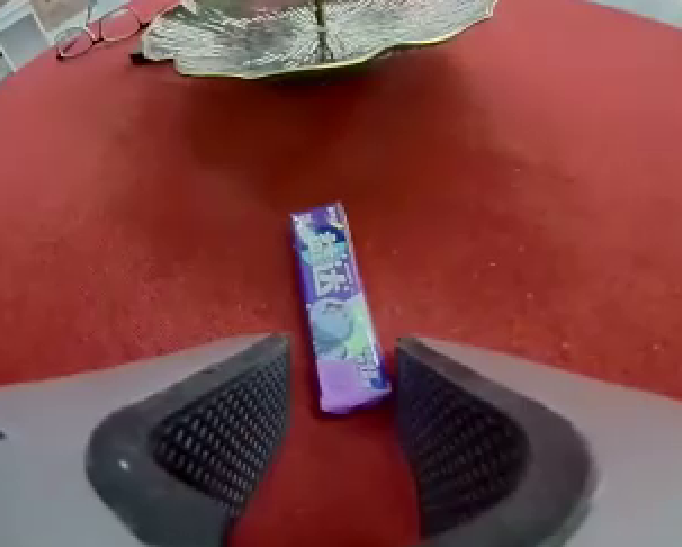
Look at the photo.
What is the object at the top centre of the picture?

It is a metallic-looking dish with a wavy rim and a textured, leaf-like surface.

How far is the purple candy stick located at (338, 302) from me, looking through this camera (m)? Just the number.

0.118

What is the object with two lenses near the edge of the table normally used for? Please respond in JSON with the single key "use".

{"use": "correcting or aiding a person's vision"}

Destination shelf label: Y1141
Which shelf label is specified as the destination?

Y1141

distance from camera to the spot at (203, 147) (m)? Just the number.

0.181

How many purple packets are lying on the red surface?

There is one purple packet on the red surface.

